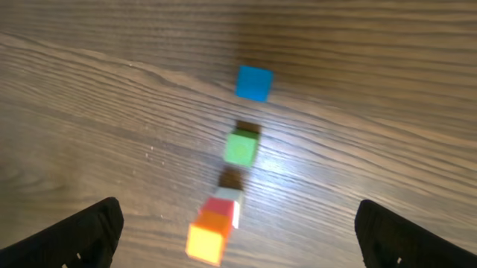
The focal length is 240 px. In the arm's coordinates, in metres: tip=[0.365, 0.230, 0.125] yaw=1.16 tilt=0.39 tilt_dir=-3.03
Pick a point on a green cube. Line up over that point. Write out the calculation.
Green cube: pixel (242, 138)
Spot straight below the gripper: (268, 145)
Offset right in the image ≈ -0.021 m
Offset up in the image ≈ 0.011 m
Image right, in the arm's axes = (cos(yaw), sin(yaw)) = (cos(1.16), sin(1.16)) = (0.399, 0.917)
Image up, in the arm's axes = (-sin(yaw), cos(yaw)) = (-0.917, 0.399)
Move = offset right · image right + offset up · image up = -0.021 · (0.399, 0.917) + 0.011 · (-0.917, 0.399) = (-0.018, -0.015) m
New position = tip + move = (0.365, 0.230) + (-0.018, -0.015) = (0.347, 0.215) m
Length of the move = √((-0.018)² + (-0.015)²) = 0.023 m
Already lined up (within 0.02 m)? 0.023 ≥ 0.02, so no
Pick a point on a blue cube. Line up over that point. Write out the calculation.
Blue cube: pixel (256, 78)
Spot straight below the gripper: (268, 145)
Offset right in the image ≈ -0.011 m
Offset up in the image ≈ 0.062 m
Image right, in the arm's axes = (cos(yaw), sin(yaw)) = (cos(1.16), sin(1.16)) = (0.399, 0.917)
Image up, in the arm's axes = (-sin(yaw), cos(yaw)) = (-0.917, 0.399)
Move = offset right · image right + offset up · image up = -0.011 · (0.399, 0.917) + 0.062 · (-0.917, 0.399) = (-0.061, 0.015) m
New position = tip + move = (0.365, 0.230) + (-0.061, 0.015) = (0.304, 0.245) m
Length of the move = √((-0.061)² + 0.015²) = 0.063 m
Already lined up (within 0.02 m)? 0.063 ≥ 0.02, so no
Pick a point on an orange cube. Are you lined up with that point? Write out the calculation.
Orange cube: pixel (211, 228)
Spot straight below the gripper: (268, 145)
Offset right in the image ≈ -0.035 m
Offset up in the image ≈ -0.053 m
Image right, in the arm's axes = (cos(yaw), sin(yaw)) = (cos(1.16), sin(1.16)) = (0.399, 0.917)
Image up, in the arm's axes = (-sin(yaw), cos(yaw)) = (-0.917, 0.399)
Move = offset right · image right + offset up · image up = -0.035 · (0.399, 0.917) + (-0.053) · (-0.917, 0.399) = (0.035, -0.053) m
New position = tip + move = (0.365, 0.230) + (0.035, -0.053) = (0.400, 0.177) m
Length of the move = √(0.035² + (-0.053)²) = 0.064 m
Lined up (within 0.02 m)? 0.064 ≥ 0.02, so no
